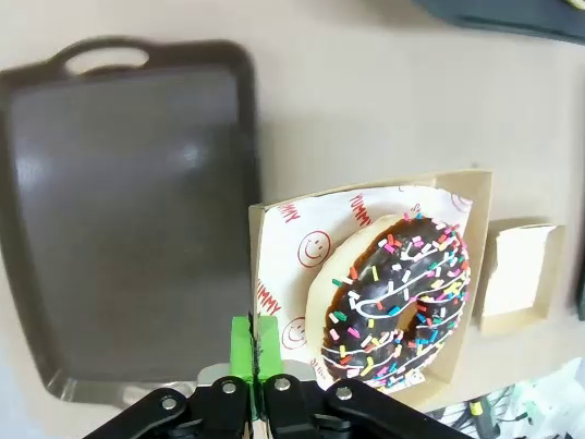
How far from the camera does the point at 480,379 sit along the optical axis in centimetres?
51.9

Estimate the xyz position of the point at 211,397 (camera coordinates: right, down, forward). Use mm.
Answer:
(-20, 46, 93)

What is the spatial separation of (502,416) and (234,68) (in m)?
0.894

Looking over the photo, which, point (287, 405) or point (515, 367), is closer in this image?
point (287, 405)

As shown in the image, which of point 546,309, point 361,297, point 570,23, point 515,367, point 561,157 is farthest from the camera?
point 515,367

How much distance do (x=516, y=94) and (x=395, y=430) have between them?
46.2cm

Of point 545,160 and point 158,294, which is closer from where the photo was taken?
point 158,294

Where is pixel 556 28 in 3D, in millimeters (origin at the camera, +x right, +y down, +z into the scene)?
(338, -238, 377)

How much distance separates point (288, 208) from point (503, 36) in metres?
0.421

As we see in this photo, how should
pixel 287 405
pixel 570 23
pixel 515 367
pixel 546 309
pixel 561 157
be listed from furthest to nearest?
1. pixel 515 367
2. pixel 546 309
3. pixel 561 157
4. pixel 570 23
5. pixel 287 405

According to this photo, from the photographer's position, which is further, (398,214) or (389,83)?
(389,83)

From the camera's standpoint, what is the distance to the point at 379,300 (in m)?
0.142

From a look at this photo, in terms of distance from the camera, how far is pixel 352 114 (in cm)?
38.8

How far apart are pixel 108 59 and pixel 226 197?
0.184 m

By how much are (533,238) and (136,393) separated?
55.0 cm

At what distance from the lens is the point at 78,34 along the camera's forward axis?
12.71 inches

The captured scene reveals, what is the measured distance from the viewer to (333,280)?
0.139 m

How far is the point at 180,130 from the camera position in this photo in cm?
36.4

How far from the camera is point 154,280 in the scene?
0.397 metres

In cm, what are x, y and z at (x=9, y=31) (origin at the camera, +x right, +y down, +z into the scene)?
(-29.8, -20.1, 30.5)

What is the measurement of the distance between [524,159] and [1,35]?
2.062ft

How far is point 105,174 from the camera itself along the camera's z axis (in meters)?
0.361

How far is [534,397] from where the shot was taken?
0.731 metres
